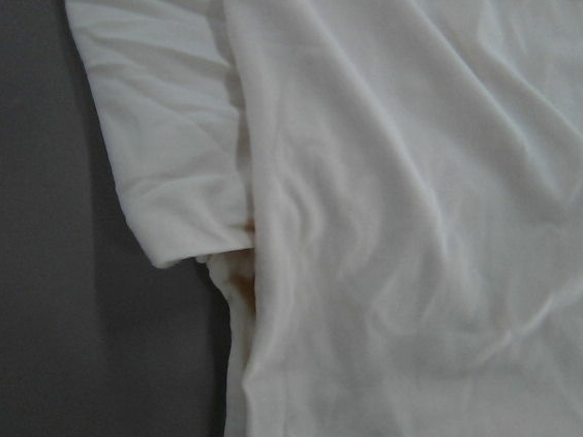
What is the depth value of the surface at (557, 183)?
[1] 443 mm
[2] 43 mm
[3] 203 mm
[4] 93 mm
[3]
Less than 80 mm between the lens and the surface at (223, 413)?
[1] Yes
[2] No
[2]
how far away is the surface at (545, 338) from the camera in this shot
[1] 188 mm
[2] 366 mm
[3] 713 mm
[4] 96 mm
[1]
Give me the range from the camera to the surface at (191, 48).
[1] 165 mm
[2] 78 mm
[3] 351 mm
[1]
